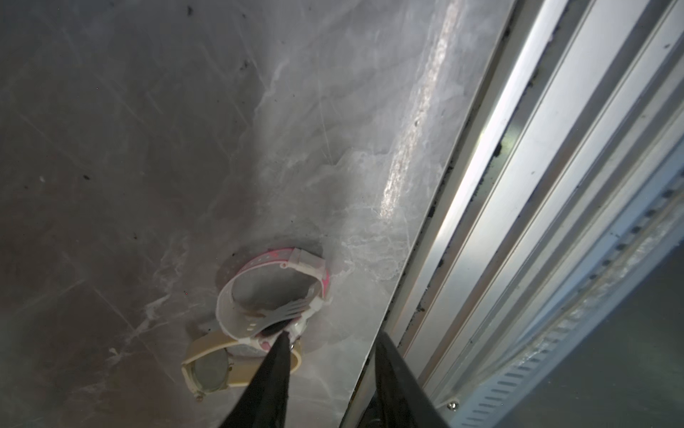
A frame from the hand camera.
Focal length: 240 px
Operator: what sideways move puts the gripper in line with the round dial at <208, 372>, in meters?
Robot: It's 0.087 m to the left.
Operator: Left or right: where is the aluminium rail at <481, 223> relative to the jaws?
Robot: Easy: right.
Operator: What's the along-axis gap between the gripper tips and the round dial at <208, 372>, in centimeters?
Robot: Roughly 3.8 cm.
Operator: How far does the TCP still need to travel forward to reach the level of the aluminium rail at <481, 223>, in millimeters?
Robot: Roughly 55 mm ahead of the tips.
